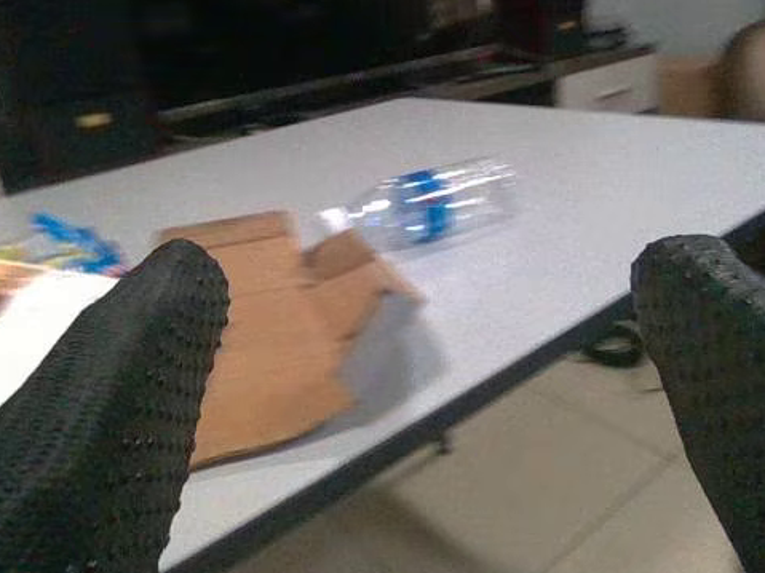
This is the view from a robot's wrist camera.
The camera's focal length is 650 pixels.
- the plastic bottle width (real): 5.4cm.
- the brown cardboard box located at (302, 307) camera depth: 41.5cm.
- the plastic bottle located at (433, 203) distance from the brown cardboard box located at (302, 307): 13.0cm.
